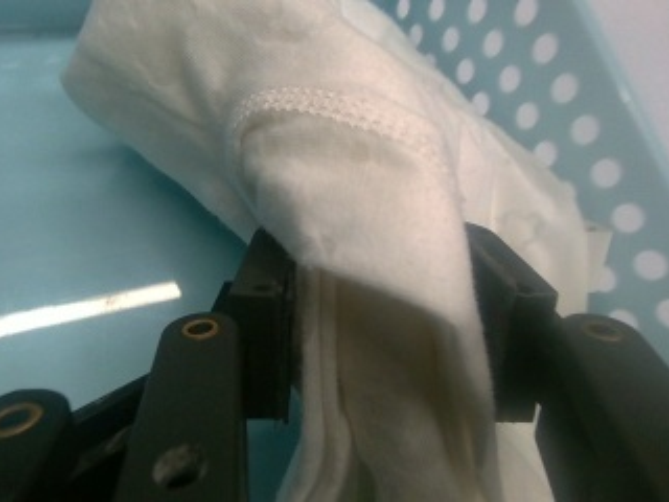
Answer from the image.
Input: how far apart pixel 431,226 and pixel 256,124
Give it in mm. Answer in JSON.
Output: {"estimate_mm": 39}
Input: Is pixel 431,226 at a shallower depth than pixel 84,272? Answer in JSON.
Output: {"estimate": true}
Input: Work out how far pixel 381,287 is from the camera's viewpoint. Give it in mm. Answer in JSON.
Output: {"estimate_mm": 80}
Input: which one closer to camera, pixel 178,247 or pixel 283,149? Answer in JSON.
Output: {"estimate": "pixel 283,149"}
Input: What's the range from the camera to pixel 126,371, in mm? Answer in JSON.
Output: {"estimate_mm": 138}
